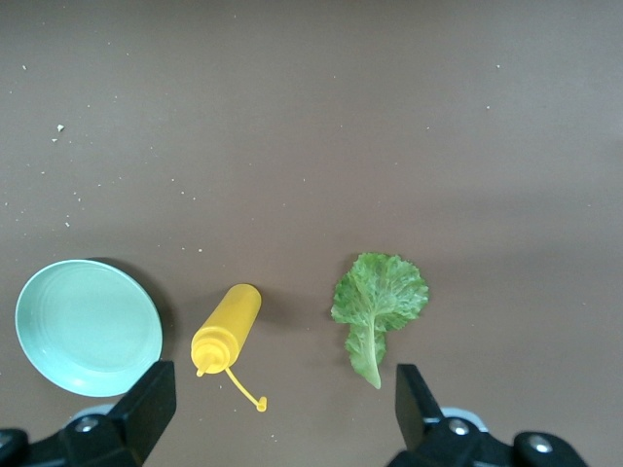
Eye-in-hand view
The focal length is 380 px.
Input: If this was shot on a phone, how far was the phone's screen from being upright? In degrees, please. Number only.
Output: 77
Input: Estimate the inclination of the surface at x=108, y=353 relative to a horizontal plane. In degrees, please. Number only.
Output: 1
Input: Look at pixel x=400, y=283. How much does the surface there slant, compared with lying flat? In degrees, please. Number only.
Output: 16
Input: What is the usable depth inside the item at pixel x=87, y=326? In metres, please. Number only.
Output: 0.020
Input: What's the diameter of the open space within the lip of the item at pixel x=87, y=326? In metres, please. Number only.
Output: 0.181
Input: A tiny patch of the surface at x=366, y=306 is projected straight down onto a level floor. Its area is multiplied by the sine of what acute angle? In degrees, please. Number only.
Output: 74
